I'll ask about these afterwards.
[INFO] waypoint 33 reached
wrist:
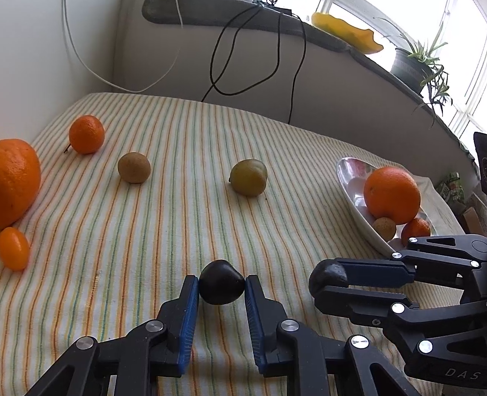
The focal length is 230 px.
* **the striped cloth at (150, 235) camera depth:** 14 cm
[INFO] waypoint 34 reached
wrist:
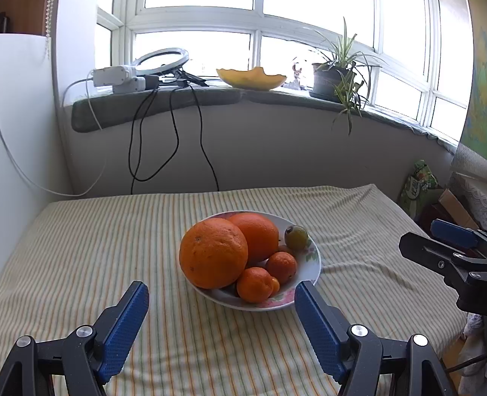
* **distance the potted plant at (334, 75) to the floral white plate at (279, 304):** 59 cm
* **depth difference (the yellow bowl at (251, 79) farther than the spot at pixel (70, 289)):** 29 cm
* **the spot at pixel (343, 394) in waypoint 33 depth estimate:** 5 cm
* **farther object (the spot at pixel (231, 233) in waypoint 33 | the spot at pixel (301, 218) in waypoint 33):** The spot at pixel (301, 218) in waypoint 33
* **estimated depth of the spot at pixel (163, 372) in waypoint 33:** 6 cm
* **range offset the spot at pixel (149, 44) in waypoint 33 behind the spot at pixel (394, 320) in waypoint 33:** 27 cm
